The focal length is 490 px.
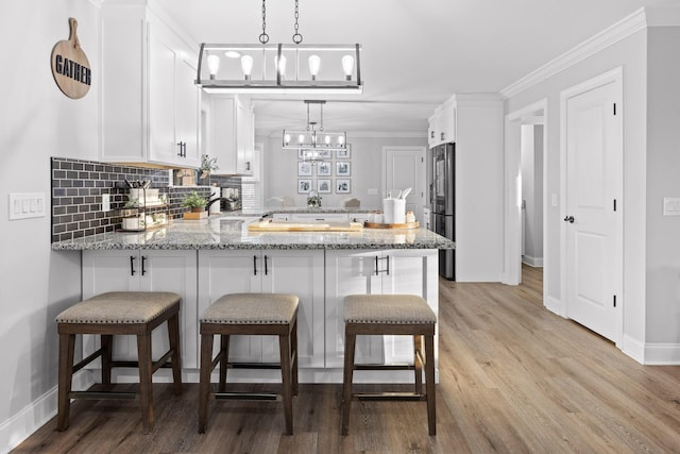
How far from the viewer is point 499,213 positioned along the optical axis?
6.32 metres

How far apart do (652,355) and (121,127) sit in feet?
12.5

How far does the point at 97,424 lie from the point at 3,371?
0.50 metres

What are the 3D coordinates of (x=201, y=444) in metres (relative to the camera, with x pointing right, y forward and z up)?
(-0.63, 2.23, -0.99)

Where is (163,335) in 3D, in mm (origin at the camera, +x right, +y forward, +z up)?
(-1016, 2811, -623)

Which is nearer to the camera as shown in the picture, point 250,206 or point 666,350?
point 666,350

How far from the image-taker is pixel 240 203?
6.59 metres

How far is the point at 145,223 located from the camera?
335 centimetres

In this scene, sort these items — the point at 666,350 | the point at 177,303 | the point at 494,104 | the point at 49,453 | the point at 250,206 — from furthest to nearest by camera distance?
the point at 250,206, the point at 494,104, the point at 666,350, the point at 177,303, the point at 49,453

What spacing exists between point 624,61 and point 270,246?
2999 mm

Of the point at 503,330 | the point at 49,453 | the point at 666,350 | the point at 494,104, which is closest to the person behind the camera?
the point at 49,453

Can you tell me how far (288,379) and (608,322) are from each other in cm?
287

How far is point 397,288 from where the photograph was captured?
2.82 metres

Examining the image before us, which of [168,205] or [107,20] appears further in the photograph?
[168,205]

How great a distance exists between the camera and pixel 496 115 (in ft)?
20.5

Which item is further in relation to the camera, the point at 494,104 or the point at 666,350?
the point at 494,104

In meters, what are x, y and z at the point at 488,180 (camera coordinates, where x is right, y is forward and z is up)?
(1.91, 6.31, 0.60)

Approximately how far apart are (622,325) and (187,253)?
3.16m

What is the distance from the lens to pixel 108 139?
3.02m

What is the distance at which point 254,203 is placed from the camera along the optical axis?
30.4 ft

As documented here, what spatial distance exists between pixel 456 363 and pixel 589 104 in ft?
8.11

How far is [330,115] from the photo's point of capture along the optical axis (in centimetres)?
773

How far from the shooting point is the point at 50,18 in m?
2.51
